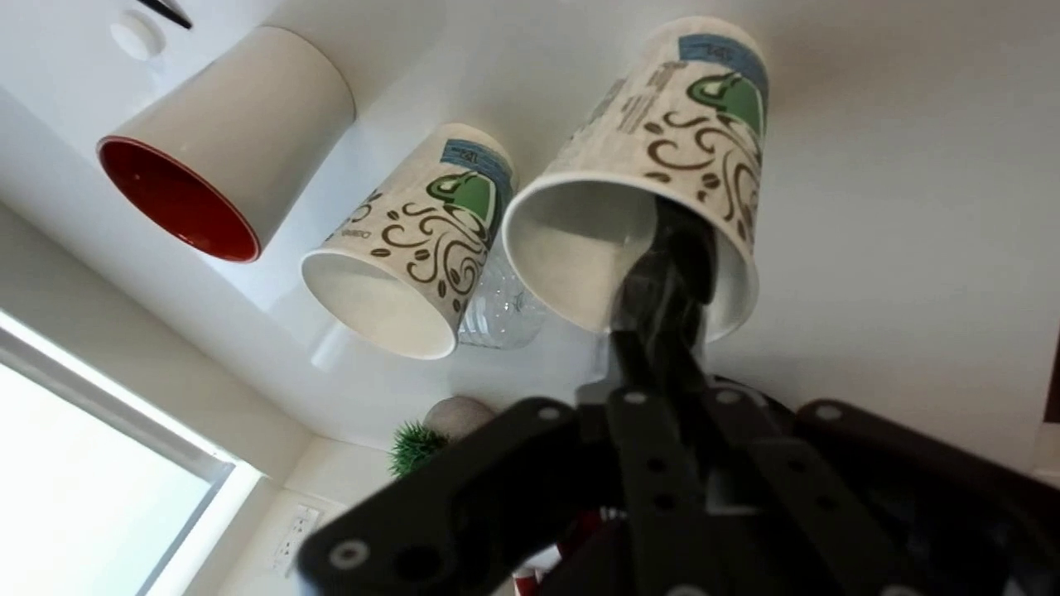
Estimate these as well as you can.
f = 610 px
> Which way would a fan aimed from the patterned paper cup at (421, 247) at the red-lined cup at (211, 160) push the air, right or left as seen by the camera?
left
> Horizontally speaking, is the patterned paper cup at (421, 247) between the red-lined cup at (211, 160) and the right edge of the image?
yes
